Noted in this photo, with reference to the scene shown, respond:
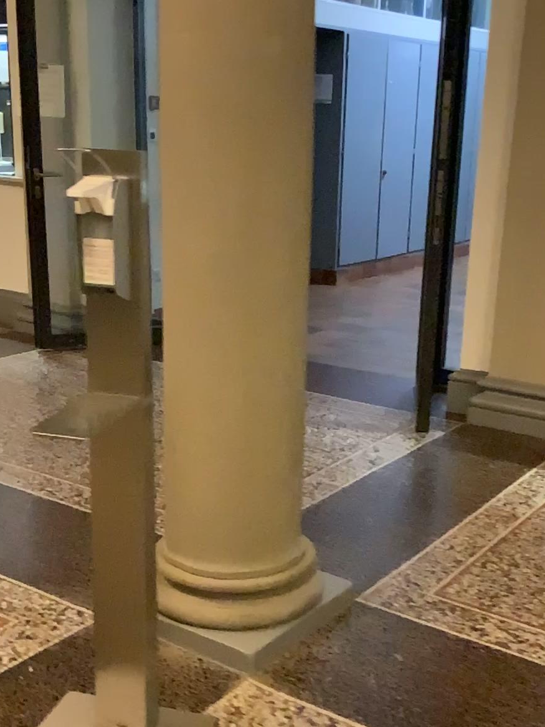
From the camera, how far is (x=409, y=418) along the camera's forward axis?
4747mm

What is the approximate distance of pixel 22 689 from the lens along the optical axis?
2.51 metres

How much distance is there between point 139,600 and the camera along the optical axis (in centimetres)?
225

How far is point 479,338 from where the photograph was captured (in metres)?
4.79

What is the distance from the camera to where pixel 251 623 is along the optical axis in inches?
107

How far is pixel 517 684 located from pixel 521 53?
9.58ft

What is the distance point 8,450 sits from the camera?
14.1ft

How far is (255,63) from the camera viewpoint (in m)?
2.39

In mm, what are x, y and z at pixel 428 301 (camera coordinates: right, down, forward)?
(760, -301, 4860)

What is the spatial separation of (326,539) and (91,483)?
4.66ft

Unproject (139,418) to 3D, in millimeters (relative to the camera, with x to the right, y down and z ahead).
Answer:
(-283, 117, 2123)

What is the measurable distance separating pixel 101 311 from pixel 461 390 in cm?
312

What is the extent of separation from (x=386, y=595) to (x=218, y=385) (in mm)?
920

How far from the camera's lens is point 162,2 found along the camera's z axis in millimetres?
2415

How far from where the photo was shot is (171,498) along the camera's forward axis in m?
2.72

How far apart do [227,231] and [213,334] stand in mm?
269

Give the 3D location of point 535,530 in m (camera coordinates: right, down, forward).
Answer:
(0.95, 0.60, 3.55)
